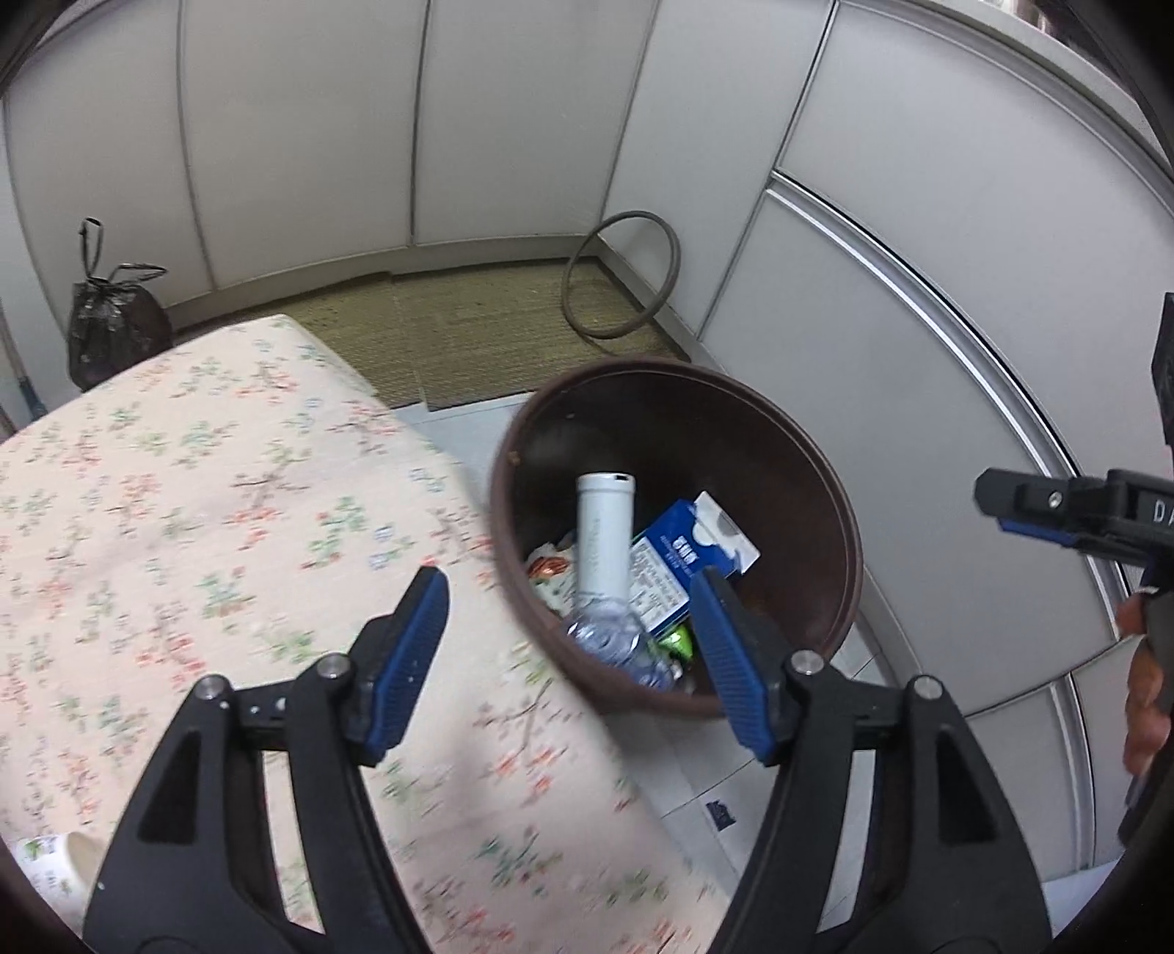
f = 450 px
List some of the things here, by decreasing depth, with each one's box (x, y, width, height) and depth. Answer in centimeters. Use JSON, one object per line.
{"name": "brown floor mat", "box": [233, 261, 446, 148], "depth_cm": 74.3}
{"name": "blue and white box", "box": [630, 492, 130, 144], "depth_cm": 39.4}
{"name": "green wrapper", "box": [655, 622, 40, 41], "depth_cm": 39.4}
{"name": "white cylindrical bottle", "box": [575, 473, 60, 135], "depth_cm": 38.6}
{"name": "brown trash bin", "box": [490, 358, 372, 359], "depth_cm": 38.1}

